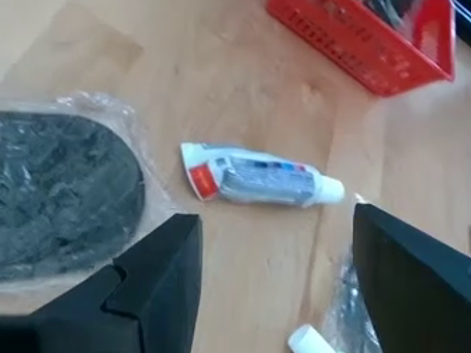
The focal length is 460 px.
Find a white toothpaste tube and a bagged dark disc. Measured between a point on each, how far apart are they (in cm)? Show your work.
White toothpaste tube: pixel (236, 173), depth ≈ 24.2 cm
Bagged dark disc: pixel (21, 191), depth ≈ 18.9 cm
Difference in the image plane ≈ 9.0 cm
Depth difference = 24.2 − 18.9 = 5.3 cm
Distance = √(difference in the image plane² + depth difference²) = √(9.0² + 5.3²) = 10.4 cm
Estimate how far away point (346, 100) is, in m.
0.348
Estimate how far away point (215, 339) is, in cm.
21.2
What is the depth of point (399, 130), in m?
0.368
